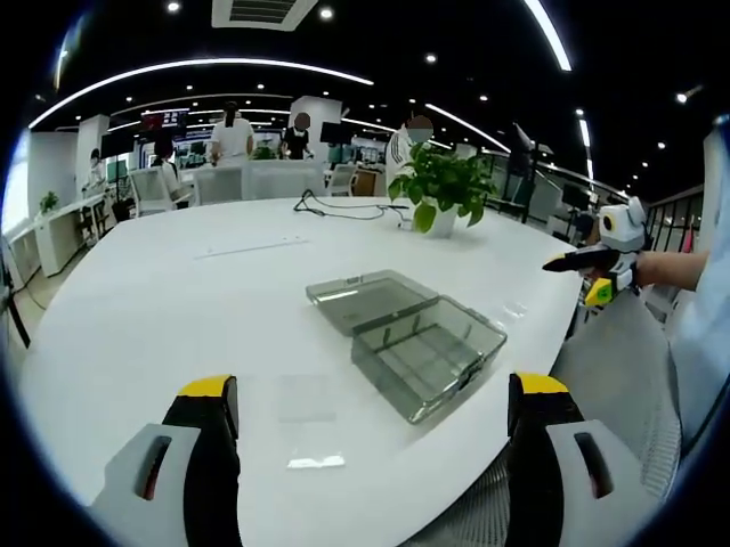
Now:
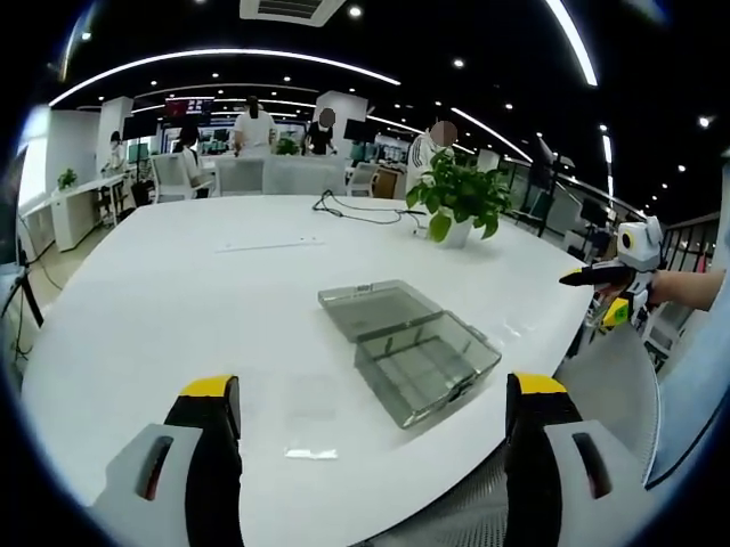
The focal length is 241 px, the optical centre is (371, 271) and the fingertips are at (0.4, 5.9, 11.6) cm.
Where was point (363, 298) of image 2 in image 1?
[354, 290]
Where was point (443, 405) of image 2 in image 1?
[452, 394]
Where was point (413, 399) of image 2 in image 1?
[421, 390]
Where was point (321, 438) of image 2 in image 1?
[324, 443]
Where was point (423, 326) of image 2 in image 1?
[420, 314]
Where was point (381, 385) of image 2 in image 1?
[384, 379]
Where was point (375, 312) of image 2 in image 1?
[368, 304]
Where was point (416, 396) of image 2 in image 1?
[423, 386]
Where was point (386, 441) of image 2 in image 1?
[394, 440]
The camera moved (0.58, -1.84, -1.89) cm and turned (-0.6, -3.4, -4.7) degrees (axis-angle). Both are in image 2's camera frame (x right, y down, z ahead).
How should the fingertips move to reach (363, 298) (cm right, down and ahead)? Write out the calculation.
In image 1: (354, 290)
Lens distortion: too large to triangulate
Estimated depth: about 38.1 cm
Right of the camera = (x - centre x) * depth / focal length = (363 - 371) * 38.1 / 241 = -1.3 cm
Down from the camera = (y - centre y) * depth / focal length = (298 - 271) * 38.1 / 241 = 4.3 cm
Offset = (right, down, depth) - fingertips = (-1.3, 4.3, 38.1) - (0.4, 5.9, 11.6) = (-1.7, -1.6, 26.5) cm
Between the fingers? no
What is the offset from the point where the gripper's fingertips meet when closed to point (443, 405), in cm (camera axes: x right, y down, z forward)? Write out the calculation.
In image 1: (452, 394)
Lens distortion: significant, but it mostly cancels in the depth
Corrected for the turn = (452, 394) rotated by (0.6, 3.4, 4.7) degrees = (457, 400)
Shift in x = 457 - 443 = 14 px
Pixels from centre = 457 - 371 = 86 px
Depth = (focal length * move right - pixels from centre * move ahead) / shift = (241 * 0.58 - 86 * (-1.89)) / 14 = (139.78 - (-162.54)) / 14 = 302.32 / 14 = 21.6 cm
Right of the camera: about 7.5 cm
Down from the camera: about 14.0 cm
Offset = (right, down, depth) - fingertips = (7.5, 14.0, 21.6) - (0.4, 5.9, 11.6) = (7.1, 8.1, 10.0) cm
Between the fingers? no
